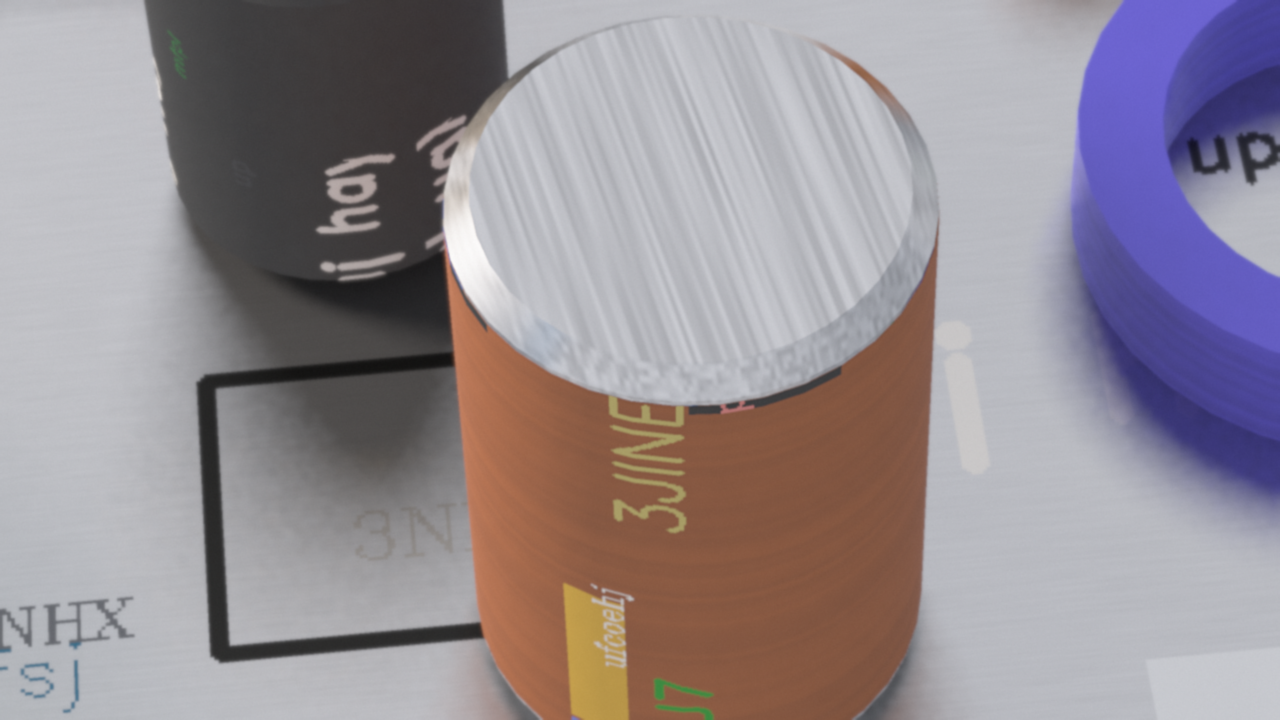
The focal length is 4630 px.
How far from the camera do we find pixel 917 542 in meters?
0.743

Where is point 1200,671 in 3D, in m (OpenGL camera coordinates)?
(0.093, -0.051, -0.764)

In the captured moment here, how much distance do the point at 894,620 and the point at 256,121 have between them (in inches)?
5.41

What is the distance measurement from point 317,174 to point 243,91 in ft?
0.073

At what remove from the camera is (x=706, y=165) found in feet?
2.261

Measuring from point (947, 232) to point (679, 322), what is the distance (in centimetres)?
15.8

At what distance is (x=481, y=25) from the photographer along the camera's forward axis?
782 mm

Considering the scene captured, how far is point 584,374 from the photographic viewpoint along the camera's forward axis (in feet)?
2.200

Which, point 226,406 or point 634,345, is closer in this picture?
point 634,345

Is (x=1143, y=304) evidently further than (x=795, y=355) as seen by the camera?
Yes

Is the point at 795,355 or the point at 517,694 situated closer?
the point at 795,355

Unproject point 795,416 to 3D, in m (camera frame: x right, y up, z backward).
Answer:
(0.023, -0.008, -0.676)

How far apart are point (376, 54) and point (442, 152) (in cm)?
3.4

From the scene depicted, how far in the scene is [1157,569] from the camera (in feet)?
2.548

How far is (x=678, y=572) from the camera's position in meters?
0.703

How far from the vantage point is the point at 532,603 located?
0.729m

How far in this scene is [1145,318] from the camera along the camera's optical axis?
2.602 feet
